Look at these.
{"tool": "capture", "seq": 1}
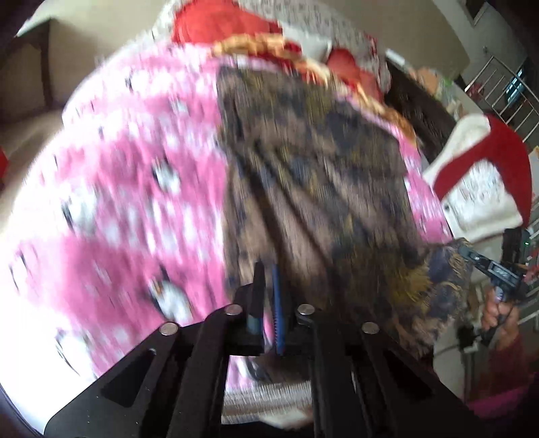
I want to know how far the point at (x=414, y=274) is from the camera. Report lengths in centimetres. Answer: 29.8 cm.
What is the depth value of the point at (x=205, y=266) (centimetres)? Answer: 19.2 cm.
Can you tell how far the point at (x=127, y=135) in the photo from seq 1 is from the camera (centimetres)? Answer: 20.8 cm.
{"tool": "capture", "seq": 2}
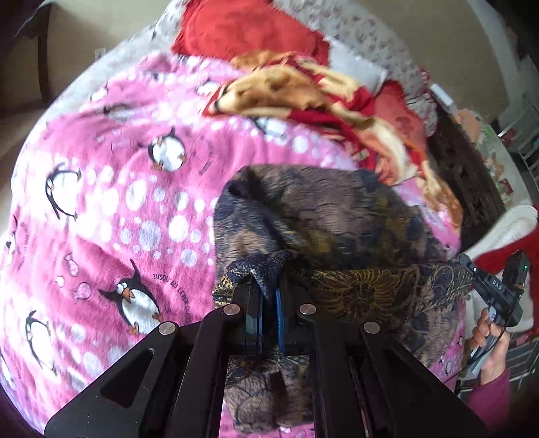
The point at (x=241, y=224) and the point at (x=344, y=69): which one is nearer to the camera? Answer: The point at (x=241, y=224).
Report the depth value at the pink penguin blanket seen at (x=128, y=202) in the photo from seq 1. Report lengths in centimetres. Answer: 17.8 cm.
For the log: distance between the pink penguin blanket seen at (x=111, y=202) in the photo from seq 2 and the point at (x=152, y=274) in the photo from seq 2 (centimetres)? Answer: 6.8 cm.
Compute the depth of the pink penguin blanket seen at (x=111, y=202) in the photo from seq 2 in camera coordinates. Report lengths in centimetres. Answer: 13.2 cm.
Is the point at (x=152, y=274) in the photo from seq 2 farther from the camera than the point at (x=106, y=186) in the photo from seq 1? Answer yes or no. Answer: No.
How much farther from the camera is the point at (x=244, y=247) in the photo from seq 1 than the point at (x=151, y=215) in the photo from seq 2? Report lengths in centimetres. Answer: 6.6 cm.
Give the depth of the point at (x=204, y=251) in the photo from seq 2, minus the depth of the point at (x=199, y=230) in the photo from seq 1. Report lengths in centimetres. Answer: -4.6 cm.
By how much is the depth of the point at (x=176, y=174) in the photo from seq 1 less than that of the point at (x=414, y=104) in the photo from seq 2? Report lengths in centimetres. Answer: 47.4 cm.
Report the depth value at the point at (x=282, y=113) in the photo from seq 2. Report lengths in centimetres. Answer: 20.9 cm.
